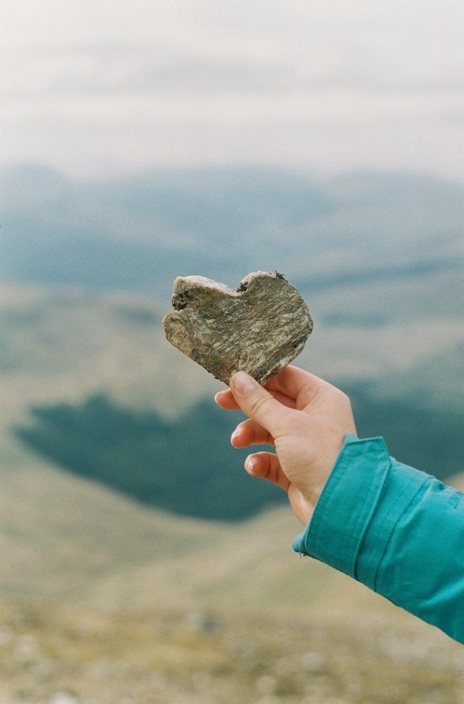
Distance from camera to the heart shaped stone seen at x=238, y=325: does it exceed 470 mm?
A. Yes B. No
A
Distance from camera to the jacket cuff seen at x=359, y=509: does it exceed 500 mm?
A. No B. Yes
B
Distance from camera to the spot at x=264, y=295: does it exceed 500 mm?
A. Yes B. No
A
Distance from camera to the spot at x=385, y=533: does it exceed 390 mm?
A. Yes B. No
A
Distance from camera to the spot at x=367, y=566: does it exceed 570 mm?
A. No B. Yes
B
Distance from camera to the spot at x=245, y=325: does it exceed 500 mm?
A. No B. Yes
B
